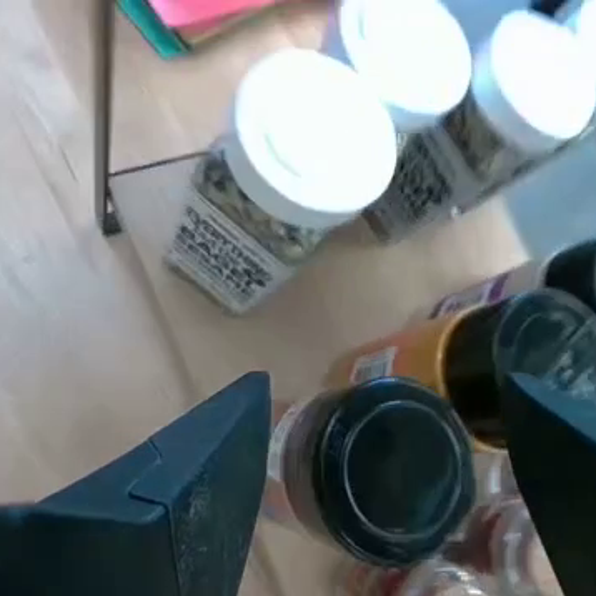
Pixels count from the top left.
Q1. If the arm carries something sideways from the black cap at pixel (536, 335) to the spice jar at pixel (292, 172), which direction does it move across the picture, left or right?
A1. left

Q2. If this image loads line by line from the top down, which of the spice jar or the black cap at pixel (536, 335) appears on screen first?
A2. the spice jar

Q3. Pulling a blind down over this picture from the top, which disappears first: the black cap at pixel (536, 335) or the spice jar?
A3. the spice jar

Q4. Rotate this picture by 180°. Which side is the black cap at pixel (536, 335) on relative to the spice jar, right or left?
A4. left

